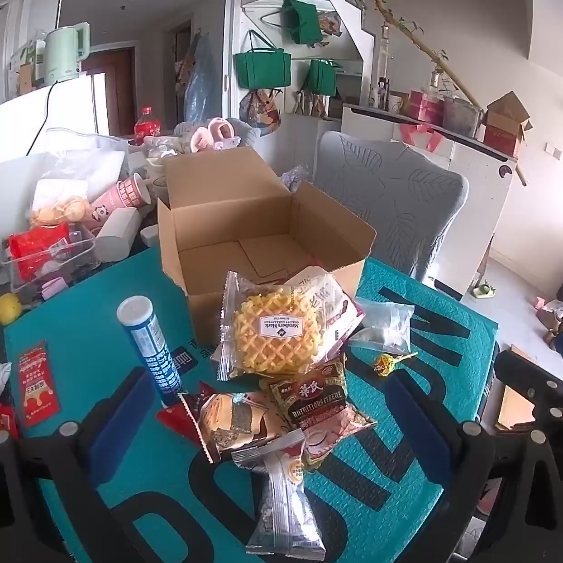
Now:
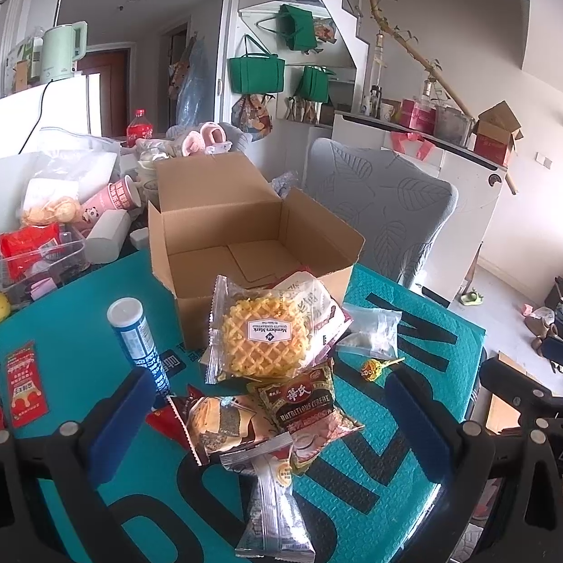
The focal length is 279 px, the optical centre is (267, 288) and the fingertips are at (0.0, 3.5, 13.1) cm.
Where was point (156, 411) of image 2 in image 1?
[168, 408]
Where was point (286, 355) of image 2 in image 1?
[298, 351]
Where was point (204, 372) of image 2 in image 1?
[215, 369]
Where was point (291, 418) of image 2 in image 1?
[303, 414]
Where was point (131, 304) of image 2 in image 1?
[140, 302]
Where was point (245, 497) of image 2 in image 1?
[256, 495]
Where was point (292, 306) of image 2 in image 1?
[304, 301]
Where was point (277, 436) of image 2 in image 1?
[289, 433]
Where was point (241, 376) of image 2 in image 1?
[253, 372]
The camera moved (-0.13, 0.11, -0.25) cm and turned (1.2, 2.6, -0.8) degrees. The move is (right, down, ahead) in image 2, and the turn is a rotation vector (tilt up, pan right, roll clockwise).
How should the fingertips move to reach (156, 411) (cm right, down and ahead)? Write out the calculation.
In image 1: (168, 408)
Lens distortion: too large to triangulate
Depth ≈ 24.0 cm
Right of the camera ≈ -11.0 cm
Down from the camera ≈ 12.2 cm
From the fingertips = (right, down, depth) - fingertips = (-11.0, 12.2, 24.0) - (0.0, 3.5, 13.1) = (-11.0, 8.7, 10.9) cm
Between the fingers? no
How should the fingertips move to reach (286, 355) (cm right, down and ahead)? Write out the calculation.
In image 1: (298, 351)
Lens distortion: small
Corrected for the turn = (298, 351) rotated by (-1.2, -2.6, 0.8) degrees = (284, 357)
Shift in x = 284 - 286 = -2 px, too small to triangulate
Depth ≈ 26.7 cm
Right of the camera ≈ 1.9 cm
Down from the camera ≈ 6.6 cm
From the fingertips = (right, down, depth) - fingertips = (1.9, 6.6, 26.7) - (0.0, 3.5, 13.1) = (1.9, 3.1, 13.6) cm
Between the fingers? no
